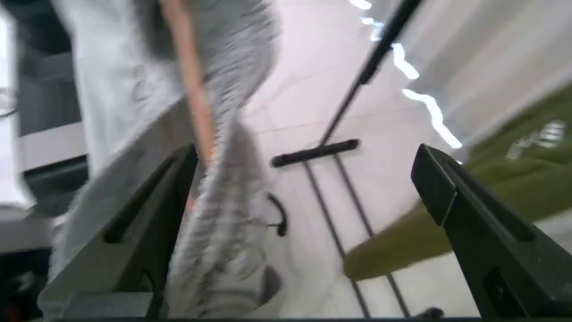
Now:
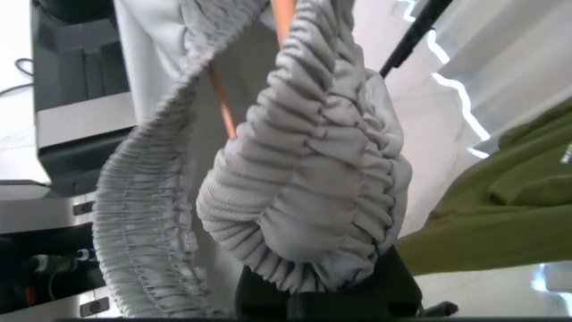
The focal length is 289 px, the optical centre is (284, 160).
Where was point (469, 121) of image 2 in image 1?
[440, 131]
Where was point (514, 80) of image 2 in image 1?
[475, 92]
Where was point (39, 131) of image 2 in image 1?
[25, 154]
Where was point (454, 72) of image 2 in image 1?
[424, 86]
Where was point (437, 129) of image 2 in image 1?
[410, 140]
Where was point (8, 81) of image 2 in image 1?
out of view
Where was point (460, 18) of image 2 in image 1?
[423, 38]
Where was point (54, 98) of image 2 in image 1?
[37, 123]
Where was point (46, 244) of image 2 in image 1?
[29, 264]
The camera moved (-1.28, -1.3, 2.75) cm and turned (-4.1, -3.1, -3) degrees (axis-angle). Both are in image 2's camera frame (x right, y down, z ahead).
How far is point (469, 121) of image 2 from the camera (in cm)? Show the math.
Match in image 1: (440, 131)
Lens distortion: small
Without the rotation = (440, 131) rotated by (4.1, 3.1, 3) degrees = (464, 118)
Shift in x = 464 - 469 = -5 px, too small to triangulate
Depth by eye ~ 135.6 cm
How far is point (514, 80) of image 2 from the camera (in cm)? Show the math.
Match in image 1: (475, 92)
Lens distortion: small
Without the rotation = (475, 92) rotated by (4.1, 3.1, 3) degrees = (506, 78)
Shift in x = 506 - 514 = -8 px, too small to triangulate
Depth by eye ~ 115.6 cm
